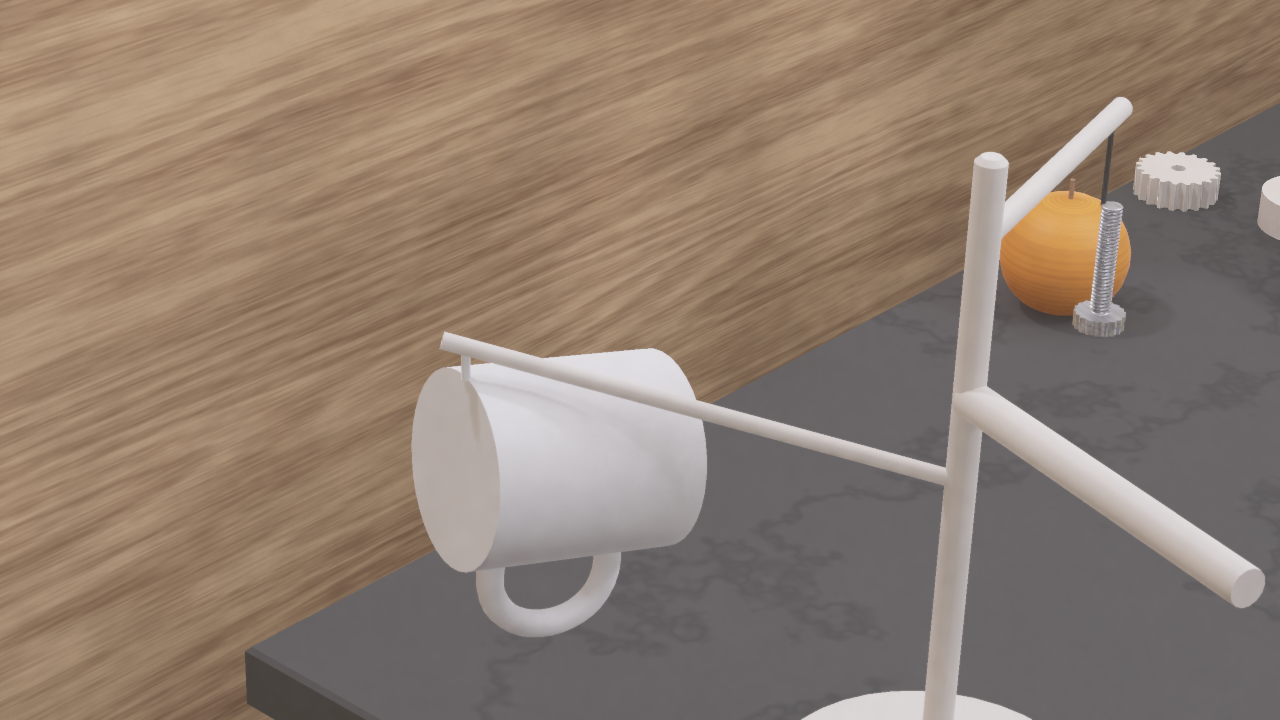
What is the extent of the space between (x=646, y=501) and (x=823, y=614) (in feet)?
0.677

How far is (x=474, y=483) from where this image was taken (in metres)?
0.949

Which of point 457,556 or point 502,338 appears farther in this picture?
point 502,338

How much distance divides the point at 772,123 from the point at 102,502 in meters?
0.490

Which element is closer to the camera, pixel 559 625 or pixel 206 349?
pixel 559 625

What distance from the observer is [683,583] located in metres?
1.166

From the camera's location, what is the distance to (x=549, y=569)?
3.846 ft

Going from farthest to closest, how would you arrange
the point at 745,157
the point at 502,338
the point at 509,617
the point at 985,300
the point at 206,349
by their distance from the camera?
1. the point at 745,157
2. the point at 502,338
3. the point at 206,349
4. the point at 509,617
5. the point at 985,300

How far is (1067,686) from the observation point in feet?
3.629

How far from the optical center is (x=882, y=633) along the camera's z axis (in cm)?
113.6

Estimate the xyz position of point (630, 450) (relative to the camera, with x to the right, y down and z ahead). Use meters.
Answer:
(-0.003, 0.031, 0.956)

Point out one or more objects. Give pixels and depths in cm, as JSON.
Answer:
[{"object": "mug", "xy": [554, 476], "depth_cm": 94.2}, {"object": "gear", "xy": [1177, 181], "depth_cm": 151.7}]

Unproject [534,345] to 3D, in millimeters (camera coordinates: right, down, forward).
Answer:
(-56, -8, 1493)

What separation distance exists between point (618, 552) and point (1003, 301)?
46.0 centimetres

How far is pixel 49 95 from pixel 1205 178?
2.142 feet

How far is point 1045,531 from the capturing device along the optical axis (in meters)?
1.212

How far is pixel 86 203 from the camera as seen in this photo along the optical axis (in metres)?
1.217

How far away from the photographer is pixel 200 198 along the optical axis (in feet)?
4.161
